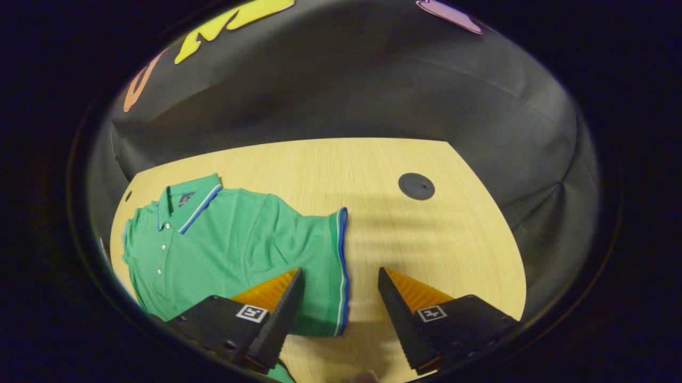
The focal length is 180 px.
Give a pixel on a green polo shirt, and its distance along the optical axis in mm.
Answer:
(228, 244), 154 mm

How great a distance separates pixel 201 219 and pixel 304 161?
18.7 cm

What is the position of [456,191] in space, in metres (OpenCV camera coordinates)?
(0.174, -0.009, 0.217)

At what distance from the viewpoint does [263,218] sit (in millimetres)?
183

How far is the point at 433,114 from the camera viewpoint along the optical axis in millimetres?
265

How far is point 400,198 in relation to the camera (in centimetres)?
20.8

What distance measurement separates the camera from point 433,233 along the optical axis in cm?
17.1

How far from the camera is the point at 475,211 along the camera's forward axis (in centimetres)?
19.0

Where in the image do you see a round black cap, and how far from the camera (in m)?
(416, 186), 0.223 m

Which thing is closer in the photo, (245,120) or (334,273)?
(334,273)

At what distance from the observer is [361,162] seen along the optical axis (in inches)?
10.23

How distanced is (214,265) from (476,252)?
0.979 feet

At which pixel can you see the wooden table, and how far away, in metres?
(426,244), 0.162 metres

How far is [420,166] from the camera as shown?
256mm

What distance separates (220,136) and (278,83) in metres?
0.205

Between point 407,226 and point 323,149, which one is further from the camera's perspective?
point 323,149

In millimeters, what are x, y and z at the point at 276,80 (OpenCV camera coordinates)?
(-115, -234, 217)

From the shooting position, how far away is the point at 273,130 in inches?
12.25

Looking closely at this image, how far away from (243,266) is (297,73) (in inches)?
12.93
